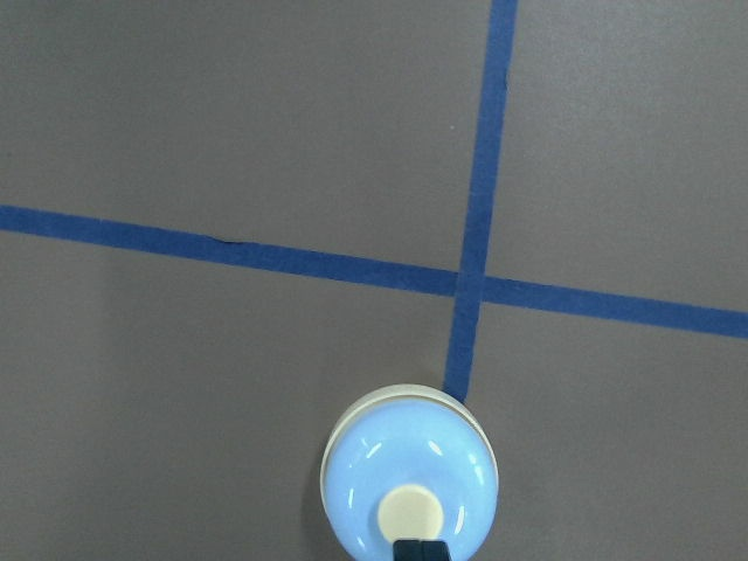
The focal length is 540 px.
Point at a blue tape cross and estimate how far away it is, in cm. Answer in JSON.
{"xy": [470, 284], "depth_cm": 20.8}
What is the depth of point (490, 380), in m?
0.21
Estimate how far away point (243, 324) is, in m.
0.21
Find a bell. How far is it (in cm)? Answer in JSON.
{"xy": [409, 473], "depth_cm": 17.1}
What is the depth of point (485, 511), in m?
0.18
